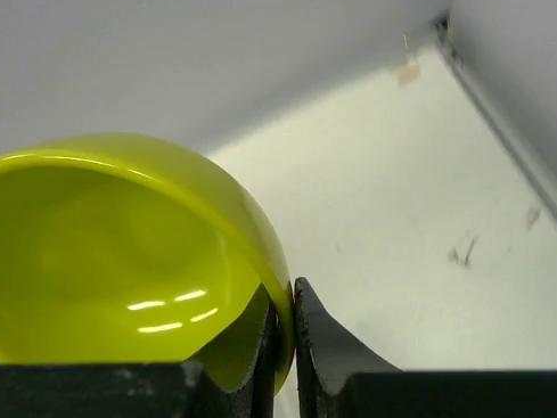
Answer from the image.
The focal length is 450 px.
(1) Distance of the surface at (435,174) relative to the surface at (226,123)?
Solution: 0.274 m
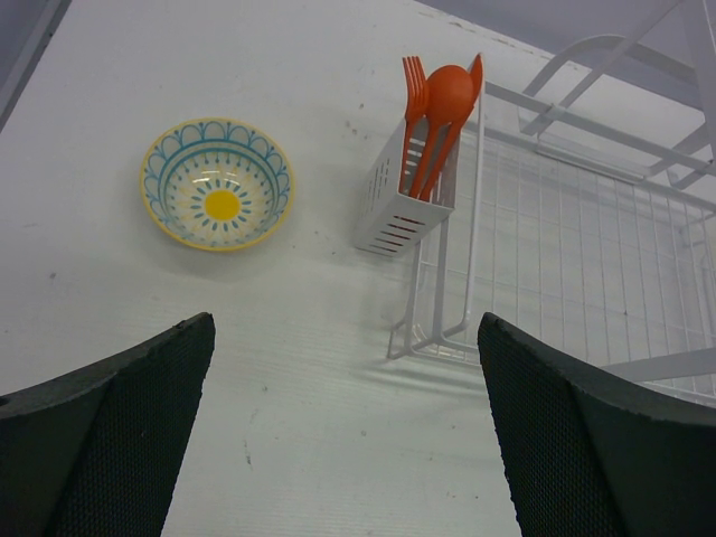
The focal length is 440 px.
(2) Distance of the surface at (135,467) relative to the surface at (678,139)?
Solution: 0.794 m
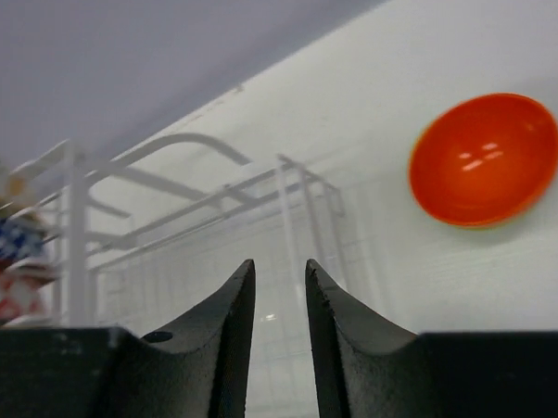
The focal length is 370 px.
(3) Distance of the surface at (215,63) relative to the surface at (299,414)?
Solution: 0.477 m
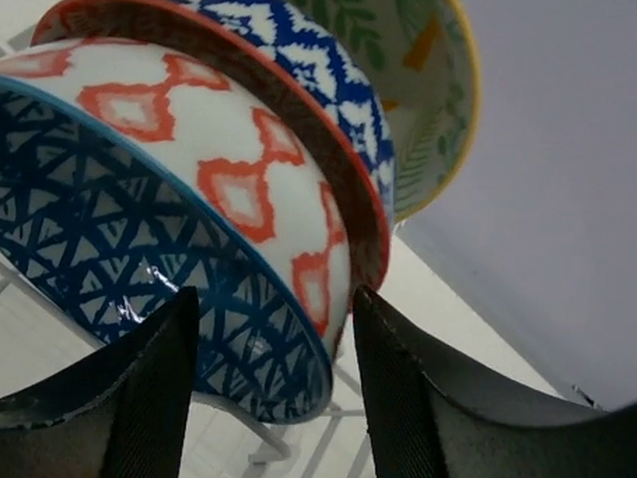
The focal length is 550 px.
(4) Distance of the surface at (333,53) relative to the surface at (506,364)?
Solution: 0.566 m
